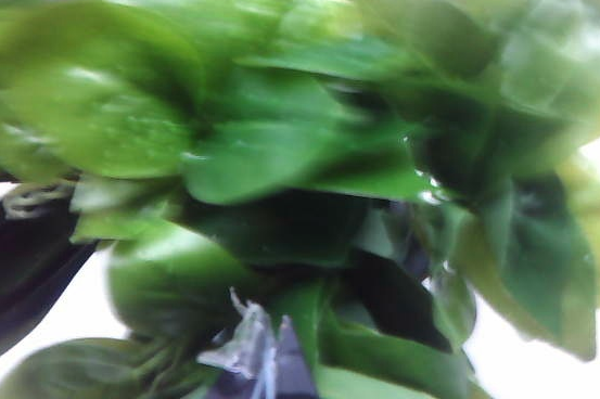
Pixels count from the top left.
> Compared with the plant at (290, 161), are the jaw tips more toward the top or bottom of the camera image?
bottom
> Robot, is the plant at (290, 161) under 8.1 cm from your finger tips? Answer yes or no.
yes
